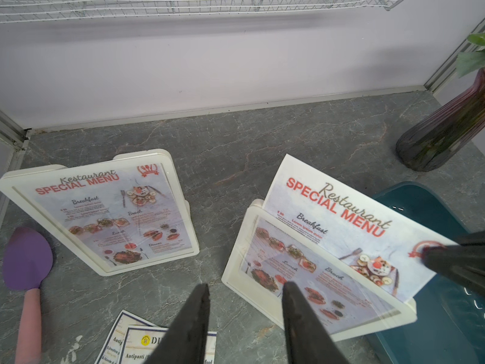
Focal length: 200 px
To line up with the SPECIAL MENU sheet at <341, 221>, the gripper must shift right.
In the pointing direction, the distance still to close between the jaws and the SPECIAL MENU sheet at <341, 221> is 7.0 cm.
